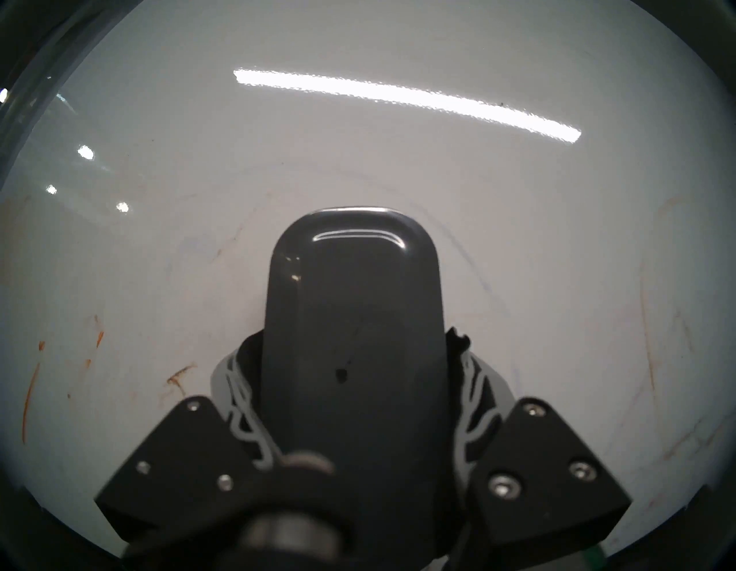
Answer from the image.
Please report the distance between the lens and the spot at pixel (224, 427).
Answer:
It's roughly 6.5 cm from the lens.
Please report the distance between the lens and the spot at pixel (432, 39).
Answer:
It's roughly 14.5 cm from the lens.
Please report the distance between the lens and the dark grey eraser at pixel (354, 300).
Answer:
It's roughly 8.7 cm from the lens.
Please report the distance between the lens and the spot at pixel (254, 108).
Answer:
It's roughly 13.3 cm from the lens.
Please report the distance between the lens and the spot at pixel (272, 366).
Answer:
It's roughly 9.0 cm from the lens.
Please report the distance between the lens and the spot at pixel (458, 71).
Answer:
It's roughly 13.8 cm from the lens.
